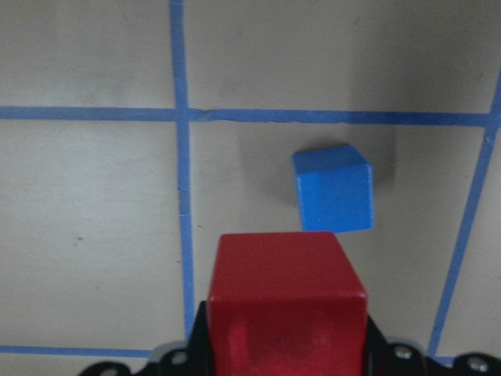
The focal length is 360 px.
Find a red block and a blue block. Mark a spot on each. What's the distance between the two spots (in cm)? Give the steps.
Red block: pixel (287, 301), depth ≈ 11.2 cm
Blue block: pixel (333, 175), depth ≈ 24.1 cm
Gap across the image ≈ 6.1 cm
Depth gap = 24.1 - 11.2 = 12.9 cm
Total distance = √(gap across the image² + depth gap²) = √(6.1² + 12.9²) = 14.3 cm
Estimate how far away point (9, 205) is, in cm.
30.7
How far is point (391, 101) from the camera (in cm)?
27.2
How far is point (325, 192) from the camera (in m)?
0.245
